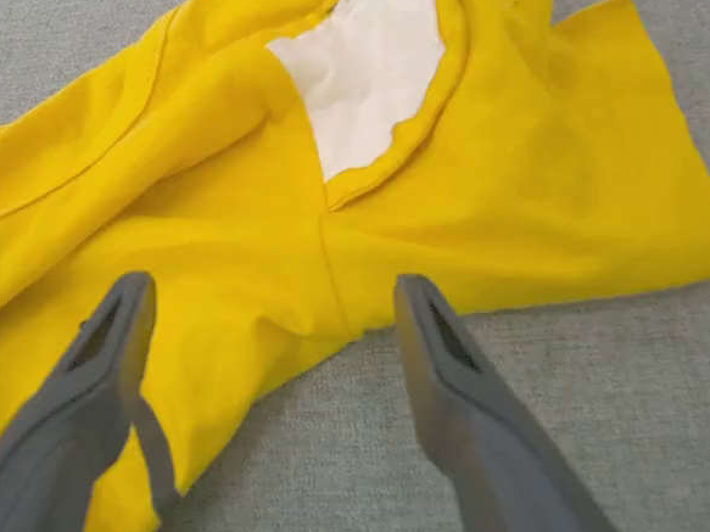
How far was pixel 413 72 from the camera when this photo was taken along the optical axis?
0.523 ft

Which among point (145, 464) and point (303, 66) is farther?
point (303, 66)

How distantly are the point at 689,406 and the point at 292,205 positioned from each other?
10.8cm

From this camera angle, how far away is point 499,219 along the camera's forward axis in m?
0.146

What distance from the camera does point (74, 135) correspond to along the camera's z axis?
0.179 metres

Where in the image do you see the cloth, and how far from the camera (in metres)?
(255, 180), 0.172 metres

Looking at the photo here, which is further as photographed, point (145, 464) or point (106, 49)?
point (106, 49)

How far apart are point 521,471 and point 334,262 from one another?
0.085m

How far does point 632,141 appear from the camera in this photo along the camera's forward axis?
0.163 metres

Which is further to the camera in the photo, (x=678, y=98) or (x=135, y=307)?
(x=678, y=98)

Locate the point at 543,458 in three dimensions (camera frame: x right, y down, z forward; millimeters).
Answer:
(22, 23, 76)

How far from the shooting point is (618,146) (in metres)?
0.161

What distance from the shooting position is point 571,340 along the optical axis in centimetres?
16.2

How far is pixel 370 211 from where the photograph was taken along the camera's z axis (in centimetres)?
15.7

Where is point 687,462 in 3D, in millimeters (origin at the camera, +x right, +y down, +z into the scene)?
(75, 44, 150)

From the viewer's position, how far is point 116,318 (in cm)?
8.7

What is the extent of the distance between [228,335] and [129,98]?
8.4 cm

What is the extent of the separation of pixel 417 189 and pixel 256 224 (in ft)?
0.145
